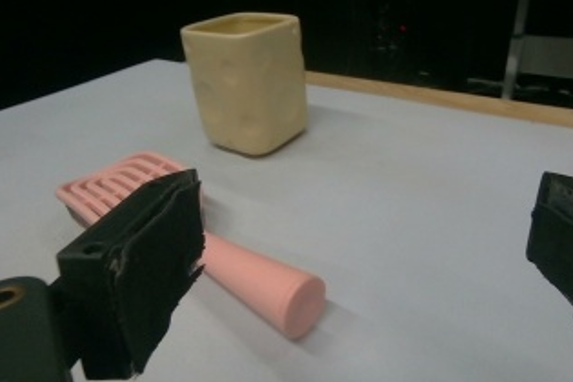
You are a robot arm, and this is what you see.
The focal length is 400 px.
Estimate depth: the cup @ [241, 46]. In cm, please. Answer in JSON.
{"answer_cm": 30.4}
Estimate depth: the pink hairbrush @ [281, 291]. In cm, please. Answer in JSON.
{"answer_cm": 18.5}
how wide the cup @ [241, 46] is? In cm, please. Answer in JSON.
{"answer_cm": 9.9}
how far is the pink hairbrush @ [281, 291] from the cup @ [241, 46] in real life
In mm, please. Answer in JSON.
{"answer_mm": 198}
